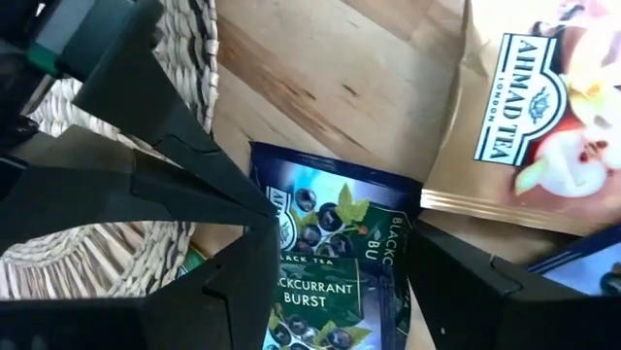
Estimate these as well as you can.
Viewed from the camera, which direction does the pale gold sachet seen at (539,116) move if it trades places with the dark navy blackcurrant sachet seen at (334,262): right or left?
Options: right | left

left

Suppose a gust pushed the dark navy blackcurrant sachet seen at (334,262) rightward in the camera's view. Would that bring it nearer to the pale gold sachet seen at (539,116) side to side?
Options: no | yes

yes

Trimming the image upward from its lower edge, which of the dark navy blackcurrant sachet seen at (334,262) or the pale gold sachet seen at (539,116) is the first to be trimmed off?
Options: the dark navy blackcurrant sachet | the pale gold sachet

the dark navy blackcurrant sachet

